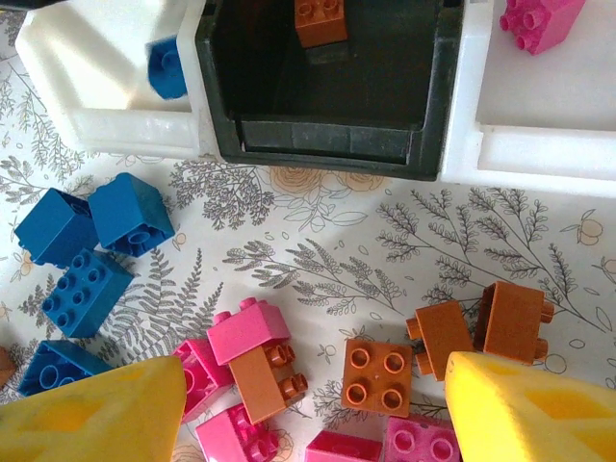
**Out of the small orange-brown plastic brick at [377, 368] and the pink lego at [540, 24], which is closer to where the gripper's fingertips are?
A) the small orange-brown plastic brick
B) the pink lego**
A

**Does shifting the pink brick at [227, 437] leftward increase its distance from the gripper?
A) Yes
B) No**
A

**To be placed on the pink brick at [227, 437], does the pink lego at [540, 24] have to go down or up in the frame?
A) down
B) up**
A

